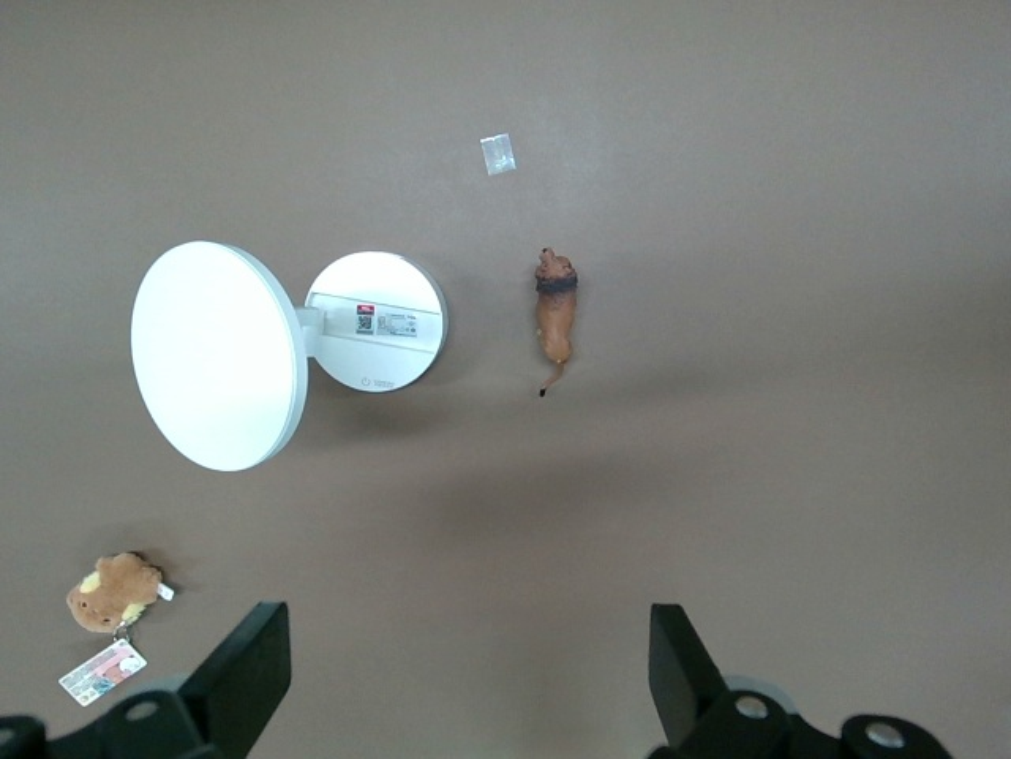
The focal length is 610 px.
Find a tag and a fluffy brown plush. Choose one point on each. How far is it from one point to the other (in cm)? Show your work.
Tag: at (117, 663), depth ≈ 61.0 cm
Fluffy brown plush: at (117, 592), depth ≈ 56.7 cm
Gap across the image ≈ 9.0 cm
Depth gap = 61.0 - 56.7 = 4.3 cm
Straight-line distance = √(gap across the image² + depth gap²) = √(9.0² + 4.3²) = 10.0 cm
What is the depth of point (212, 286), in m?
0.30
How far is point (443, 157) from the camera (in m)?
0.52
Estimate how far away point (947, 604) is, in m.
0.59
